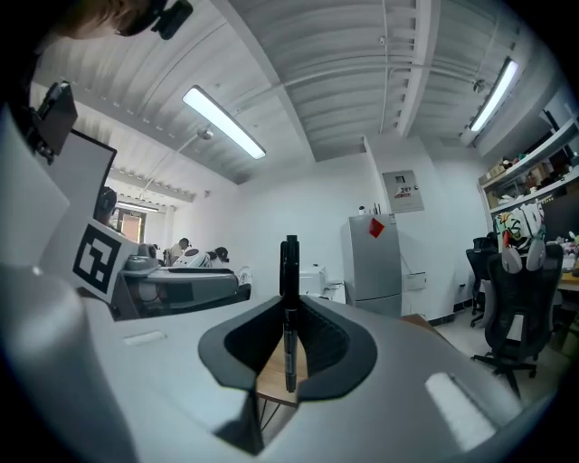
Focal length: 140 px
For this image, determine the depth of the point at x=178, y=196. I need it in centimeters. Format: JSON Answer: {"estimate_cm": 302.2}
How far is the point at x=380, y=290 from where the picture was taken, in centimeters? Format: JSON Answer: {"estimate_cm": 111.3}
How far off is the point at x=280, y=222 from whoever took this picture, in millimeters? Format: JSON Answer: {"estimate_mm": 2227}
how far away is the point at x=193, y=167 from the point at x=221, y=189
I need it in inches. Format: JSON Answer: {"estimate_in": 33.5}
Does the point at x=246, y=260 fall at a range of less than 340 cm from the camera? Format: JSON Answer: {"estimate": true}
